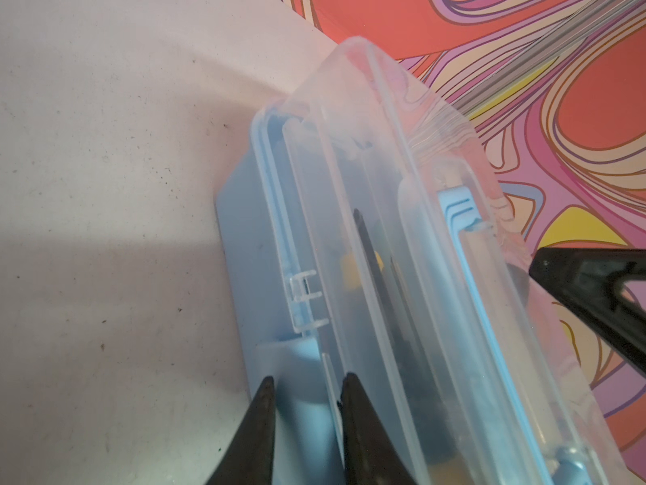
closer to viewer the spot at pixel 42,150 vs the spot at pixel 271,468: The spot at pixel 271,468
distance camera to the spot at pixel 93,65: 15.3 cm
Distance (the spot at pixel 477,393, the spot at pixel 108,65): 24.5 cm
